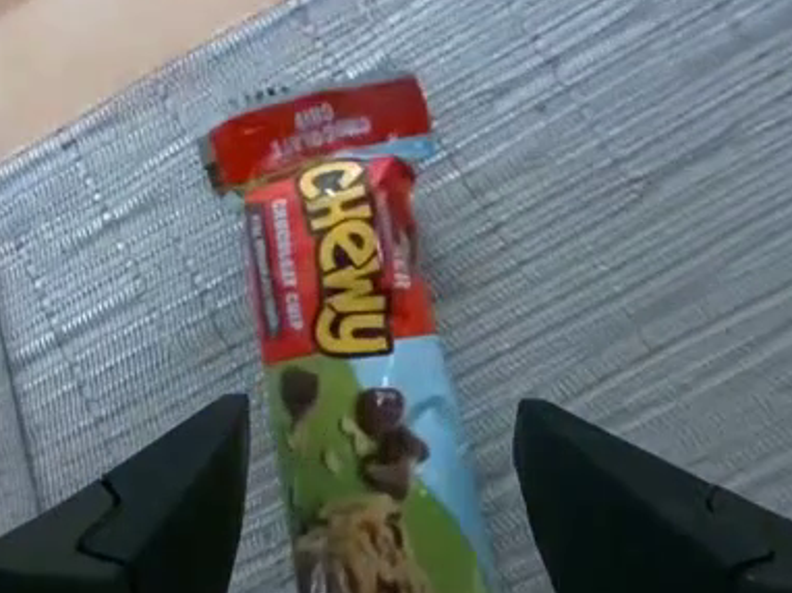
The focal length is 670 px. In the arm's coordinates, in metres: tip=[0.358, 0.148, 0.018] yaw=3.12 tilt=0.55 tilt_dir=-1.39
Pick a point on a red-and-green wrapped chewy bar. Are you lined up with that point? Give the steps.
Red-and-green wrapped chewy bar: pixel (349, 353)
Where the gripper would land: (394, 435)
Gap right in the picture ≈ -0.006 m
Gap up in the picture ≈ 0.013 m
Picture right, in the arm's axes = (cos(yaw), sin(yaw)) = (cos(3.12), sin(3.12)) = (-1.000, 0.022)
Picture up, in the arm's axes = (-sin(yaw), cos(yaw)) = (-0.022, -1.000)
Move = gap right · picture right + gap up · picture up = -0.006 · (-1.000, 0.022) + 0.013 · (-0.022, -1.000) = (0.006, -0.013) m
Target = tip + move = (0.358, 0.148) + (0.006, -0.013) = (0.364, 0.135) m
Length of the move = √(0.006² + (-0.013)²) = 0.014 m
Lined up (within 0.02 m)? 0.014 < 0.02, so yes
